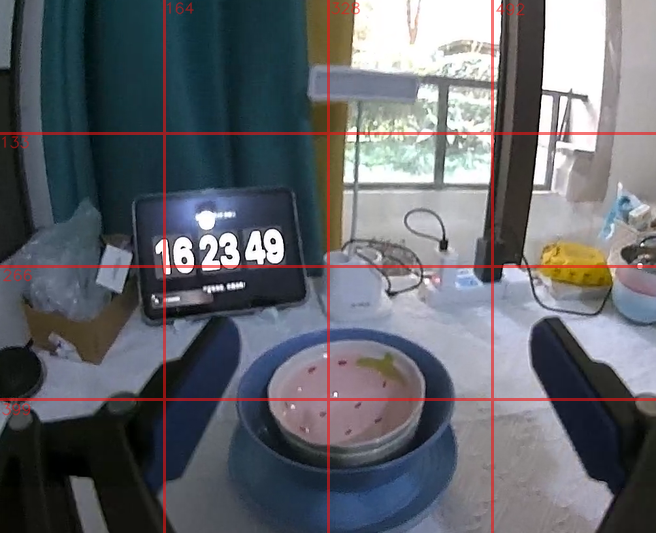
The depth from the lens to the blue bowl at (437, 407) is 29.1cm.
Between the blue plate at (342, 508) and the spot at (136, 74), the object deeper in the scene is the spot at (136, 74).
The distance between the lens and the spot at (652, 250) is 49.1cm.
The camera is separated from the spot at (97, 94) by 50.5cm.
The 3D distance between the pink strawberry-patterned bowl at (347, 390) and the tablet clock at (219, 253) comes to 30.1cm.
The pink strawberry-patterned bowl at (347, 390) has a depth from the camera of 34.7cm.
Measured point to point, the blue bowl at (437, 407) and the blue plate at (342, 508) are 11.3cm apart.
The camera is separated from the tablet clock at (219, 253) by 56.1cm.
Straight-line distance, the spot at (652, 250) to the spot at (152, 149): 80.7cm.
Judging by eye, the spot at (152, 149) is 54.9cm from the camera.
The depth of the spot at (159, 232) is 53.4cm.
